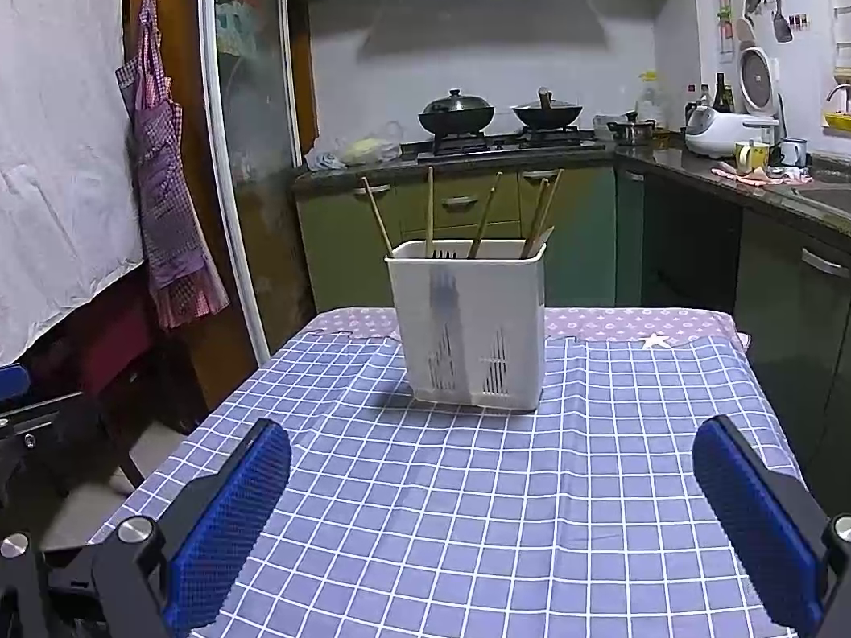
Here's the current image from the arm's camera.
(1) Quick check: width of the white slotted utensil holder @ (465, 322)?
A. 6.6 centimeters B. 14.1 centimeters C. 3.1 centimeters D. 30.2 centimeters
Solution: B
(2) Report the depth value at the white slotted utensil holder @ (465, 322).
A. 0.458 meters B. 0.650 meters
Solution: A
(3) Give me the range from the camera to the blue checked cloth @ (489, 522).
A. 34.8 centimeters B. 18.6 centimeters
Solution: A
